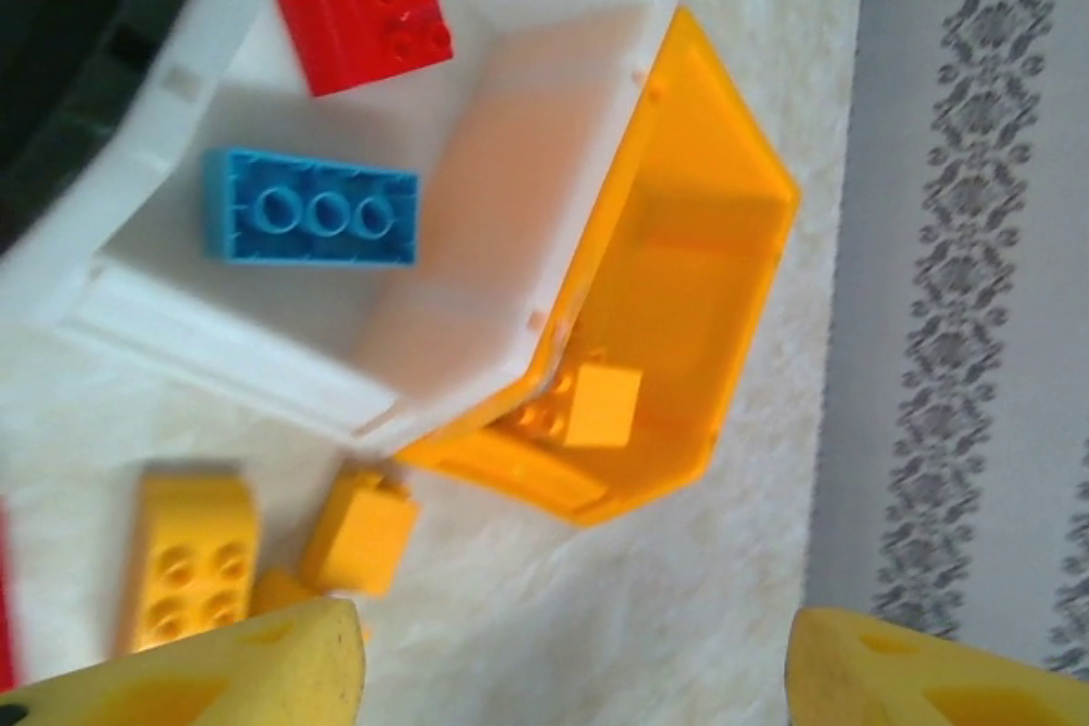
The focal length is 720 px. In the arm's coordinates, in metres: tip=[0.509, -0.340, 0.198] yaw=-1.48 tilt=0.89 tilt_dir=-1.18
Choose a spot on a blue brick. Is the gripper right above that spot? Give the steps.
Blue brick: pixel (278, 207)
Going straight down, the gripper lands at: (104, 403)
Offset right in the image ~ 0.045 m
Offset up in the image ~ 0.056 m
Image right, in the arm's axes = (cos(yaw), sin(yaw)) = (cos(-1.48), sin(-1.48)) = (0.091, -0.996)
Image up, in the arm's axes = (-sin(yaw), cos(yaw)) = (0.996, 0.091)
Move = offset right * image right + offset up * image up = 0.045 * (0.091, -0.996) + 0.056 * (0.996, 0.091) = (0.060, -0.040) m
New position = tip + move = (0.509, -0.340) + (0.060, -0.040) = (0.569, -0.380) m
Length of the move = sqrt(0.060**2 + (-0.040)**2) = 0.072 m
Lined up (within 0.02 m)? 0.072 >= 0.02, so no
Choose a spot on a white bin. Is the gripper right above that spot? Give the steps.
White bin: pixel (544, 134)
Going straight down, the gripper lands at: (104, 403)
Offset right in the image ~ 0.125 m
Offset up in the image ~ 0.081 m
Image right, in the arm's axes = (cos(yaw), sin(yaw)) = (cos(-1.48), sin(-1.48)) = (0.091, -0.996)
Image up, in the arm's axes = (-sin(yaw), cos(yaw)) = (0.996, 0.091)
Move = offset right * image right + offset up * image up = 0.125 * (0.091, -0.996) + 0.081 * (0.996, 0.091) = (0.092, -0.117) m
New position = tip + move = (0.509, -0.340) + (0.092, -0.117) = (0.601, -0.457) m
Length of the move = sqrt(0.092**2 + (-0.117)**2) = 0.149 m
Lined up (within 0.02 m)? 0.149 >= 0.02, so no
